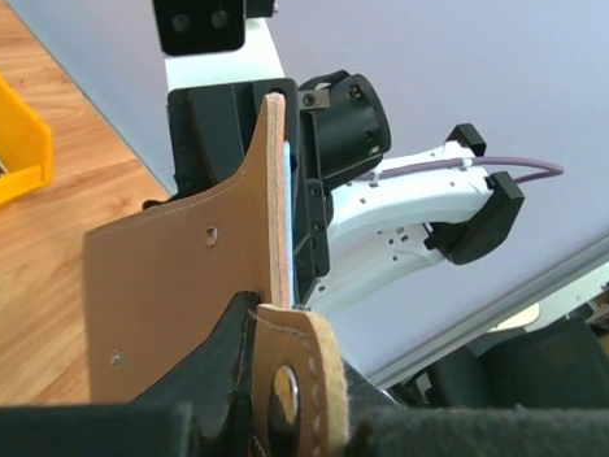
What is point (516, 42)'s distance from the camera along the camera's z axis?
777 mm

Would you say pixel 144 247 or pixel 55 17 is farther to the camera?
pixel 55 17

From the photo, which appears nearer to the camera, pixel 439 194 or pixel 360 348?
pixel 439 194

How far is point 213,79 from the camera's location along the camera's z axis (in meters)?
0.273

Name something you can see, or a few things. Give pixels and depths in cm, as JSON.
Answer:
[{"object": "small stud", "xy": [212, 233], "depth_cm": 16.9}, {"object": "holder", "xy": [161, 294], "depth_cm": 18.5}]

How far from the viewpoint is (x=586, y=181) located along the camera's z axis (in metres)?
0.811

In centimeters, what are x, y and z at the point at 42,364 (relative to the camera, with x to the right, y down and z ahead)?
(-26.2, 13.5, 54.3)

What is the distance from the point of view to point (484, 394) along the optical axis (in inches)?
101.49

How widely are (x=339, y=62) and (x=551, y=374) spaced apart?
84.86 inches

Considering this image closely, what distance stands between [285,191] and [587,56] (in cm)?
76.5

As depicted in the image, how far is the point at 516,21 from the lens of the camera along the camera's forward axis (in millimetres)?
769

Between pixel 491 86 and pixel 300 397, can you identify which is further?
pixel 491 86

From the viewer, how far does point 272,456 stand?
81 mm

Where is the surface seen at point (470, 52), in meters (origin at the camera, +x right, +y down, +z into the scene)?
(0.231, -0.246, 0.796)

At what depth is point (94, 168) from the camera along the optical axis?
0.789 m

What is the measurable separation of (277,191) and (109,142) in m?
0.791

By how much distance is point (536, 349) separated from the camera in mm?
2655

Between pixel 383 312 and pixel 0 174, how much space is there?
0.616 m
